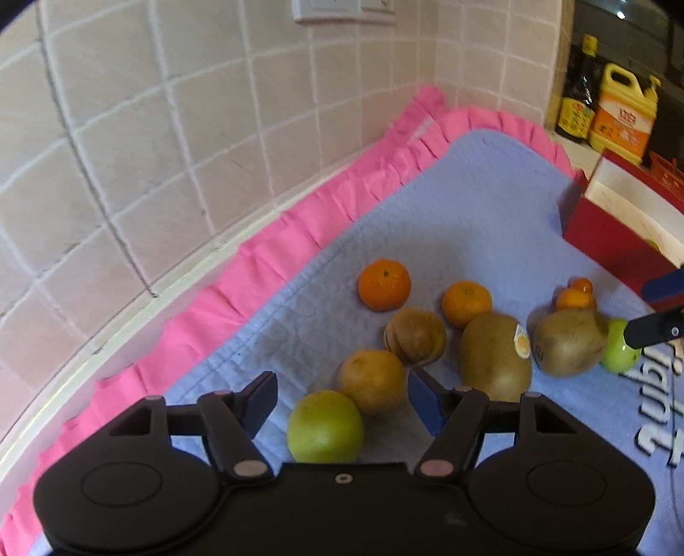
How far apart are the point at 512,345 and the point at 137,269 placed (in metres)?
0.28

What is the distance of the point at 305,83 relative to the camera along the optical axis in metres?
0.26

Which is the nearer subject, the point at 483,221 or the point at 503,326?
the point at 503,326

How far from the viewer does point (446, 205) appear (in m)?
0.34

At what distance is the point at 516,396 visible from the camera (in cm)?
17.2

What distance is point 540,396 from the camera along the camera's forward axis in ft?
0.28

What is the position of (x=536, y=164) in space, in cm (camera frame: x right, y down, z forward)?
(28.6, -20.0, 37.5)

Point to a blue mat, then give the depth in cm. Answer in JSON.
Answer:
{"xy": [470, 214], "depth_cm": 32.9}

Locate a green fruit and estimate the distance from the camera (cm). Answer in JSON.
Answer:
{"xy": [325, 427], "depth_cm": 15.7}

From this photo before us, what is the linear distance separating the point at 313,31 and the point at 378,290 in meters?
0.25

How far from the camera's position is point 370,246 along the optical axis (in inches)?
11.63

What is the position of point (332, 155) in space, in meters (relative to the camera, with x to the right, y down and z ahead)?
(-0.011, -0.168, 0.344)

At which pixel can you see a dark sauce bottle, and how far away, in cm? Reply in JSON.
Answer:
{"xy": [577, 92], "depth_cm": 42.2}

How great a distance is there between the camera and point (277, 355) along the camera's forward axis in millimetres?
225

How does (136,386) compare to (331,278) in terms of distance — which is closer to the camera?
(136,386)

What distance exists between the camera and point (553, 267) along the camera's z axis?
10.90 inches

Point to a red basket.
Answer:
(665, 171)

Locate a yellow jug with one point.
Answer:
(622,116)

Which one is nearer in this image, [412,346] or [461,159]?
[412,346]

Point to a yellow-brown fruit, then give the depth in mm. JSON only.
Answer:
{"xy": [372, 381], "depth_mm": 181}

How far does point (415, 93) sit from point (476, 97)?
10.7cm

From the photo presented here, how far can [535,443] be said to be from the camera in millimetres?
62

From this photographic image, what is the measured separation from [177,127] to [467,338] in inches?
10.03
